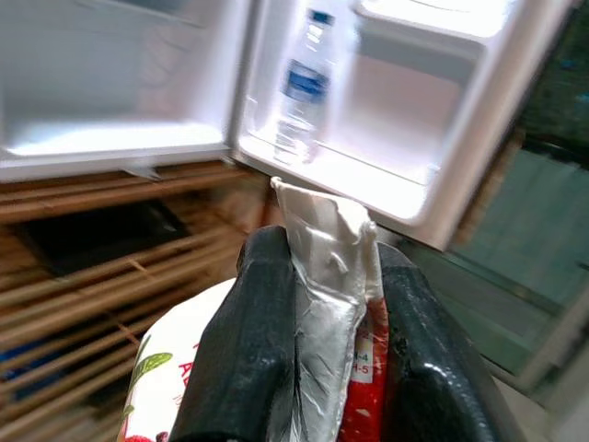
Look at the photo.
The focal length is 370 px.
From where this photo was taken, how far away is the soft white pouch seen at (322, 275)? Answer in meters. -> about 0.068 meters
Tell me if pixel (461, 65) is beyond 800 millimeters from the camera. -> nope
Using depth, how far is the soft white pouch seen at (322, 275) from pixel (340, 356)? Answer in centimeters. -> about 1.4 centimeters
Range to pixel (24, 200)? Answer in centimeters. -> about 46.8 centimeters
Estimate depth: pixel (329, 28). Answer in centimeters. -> about 49.5 centimeters
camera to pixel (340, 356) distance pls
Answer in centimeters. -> about 6.4 centimeters
